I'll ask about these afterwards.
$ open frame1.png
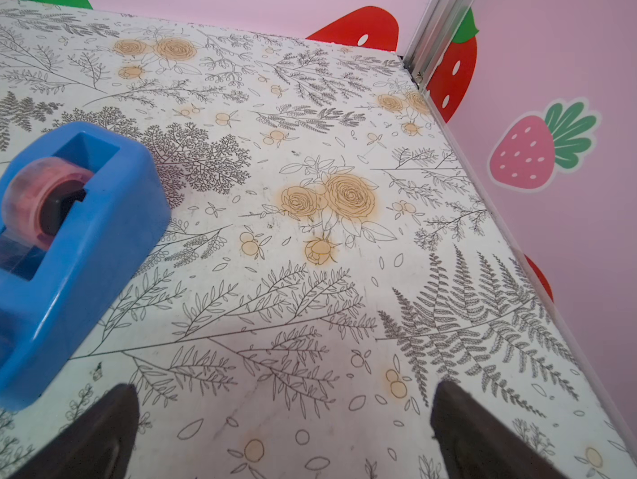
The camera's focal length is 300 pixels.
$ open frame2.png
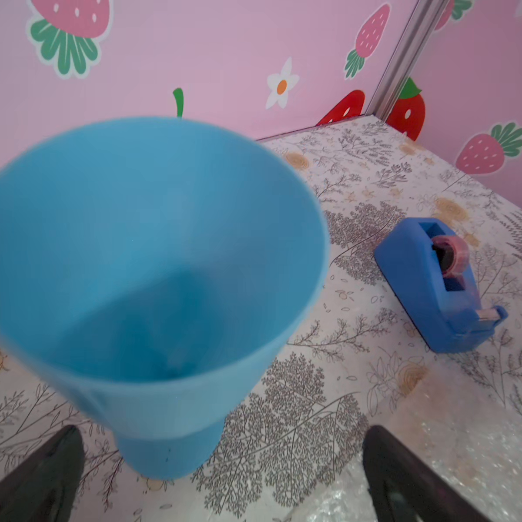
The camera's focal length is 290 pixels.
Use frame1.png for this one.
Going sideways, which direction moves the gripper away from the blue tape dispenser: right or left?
Right.
